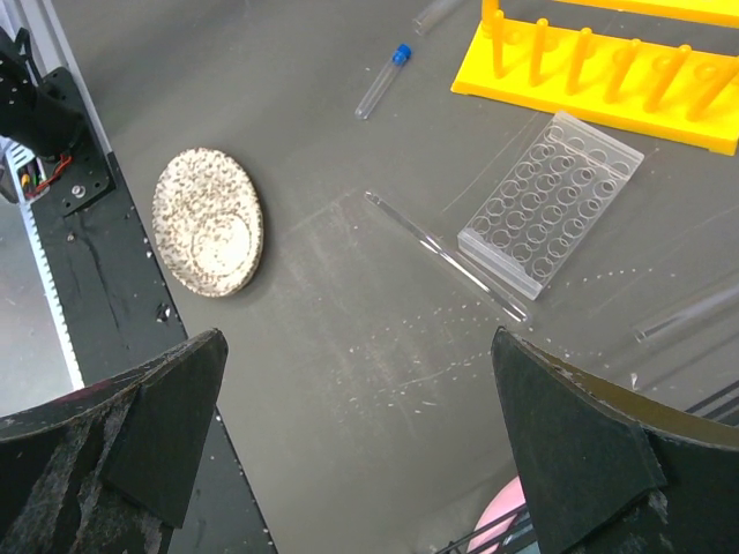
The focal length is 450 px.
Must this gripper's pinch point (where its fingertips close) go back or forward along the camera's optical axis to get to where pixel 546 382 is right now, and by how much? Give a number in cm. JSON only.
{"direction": "back", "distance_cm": 4.3}

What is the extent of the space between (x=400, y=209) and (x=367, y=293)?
3.24 inches

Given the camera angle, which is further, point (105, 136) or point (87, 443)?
point (105, 136)

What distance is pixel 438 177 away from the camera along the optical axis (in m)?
0.410

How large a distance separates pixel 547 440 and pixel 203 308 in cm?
38.6

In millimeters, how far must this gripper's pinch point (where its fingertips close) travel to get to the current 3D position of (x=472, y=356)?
239

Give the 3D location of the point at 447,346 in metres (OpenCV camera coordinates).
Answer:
(0.064, 0.054, 0.374)

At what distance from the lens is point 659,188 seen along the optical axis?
1.191ft

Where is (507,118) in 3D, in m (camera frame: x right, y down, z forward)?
(0.125, -0.147, 0.407)

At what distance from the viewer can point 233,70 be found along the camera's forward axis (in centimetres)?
49.5

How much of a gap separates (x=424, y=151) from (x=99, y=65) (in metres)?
0.428

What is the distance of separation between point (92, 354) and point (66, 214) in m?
0.165

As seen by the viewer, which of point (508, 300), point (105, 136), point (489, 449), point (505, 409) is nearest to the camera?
point (505, 409)

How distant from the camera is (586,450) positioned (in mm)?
87

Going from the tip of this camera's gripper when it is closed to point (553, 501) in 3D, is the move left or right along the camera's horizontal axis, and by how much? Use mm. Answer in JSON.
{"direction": "right", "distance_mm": 46}

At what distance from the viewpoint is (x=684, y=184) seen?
360mm

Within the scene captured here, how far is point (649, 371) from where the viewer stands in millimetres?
335

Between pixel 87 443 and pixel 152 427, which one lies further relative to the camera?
pixel 152 427

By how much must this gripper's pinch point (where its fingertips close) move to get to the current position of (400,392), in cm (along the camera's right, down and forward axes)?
(2.9, 7.2, 22.5)

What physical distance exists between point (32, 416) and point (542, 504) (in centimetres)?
11.1

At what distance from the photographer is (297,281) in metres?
0.419

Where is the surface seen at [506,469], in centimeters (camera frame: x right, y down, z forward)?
(10.4, 14.3, 34.2)

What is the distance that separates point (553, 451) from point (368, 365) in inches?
11.36

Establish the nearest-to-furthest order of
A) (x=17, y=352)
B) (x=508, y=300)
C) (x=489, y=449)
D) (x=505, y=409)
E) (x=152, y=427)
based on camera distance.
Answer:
(x=152, y=427)
(x=505, y=409)
(x=489, y=449)
(x=508, y=300)
(x=17, y=352)

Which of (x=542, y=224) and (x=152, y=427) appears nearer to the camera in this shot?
(x=152, y=427)

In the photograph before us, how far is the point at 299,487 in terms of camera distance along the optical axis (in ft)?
1.231

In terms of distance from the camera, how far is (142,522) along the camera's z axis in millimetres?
95
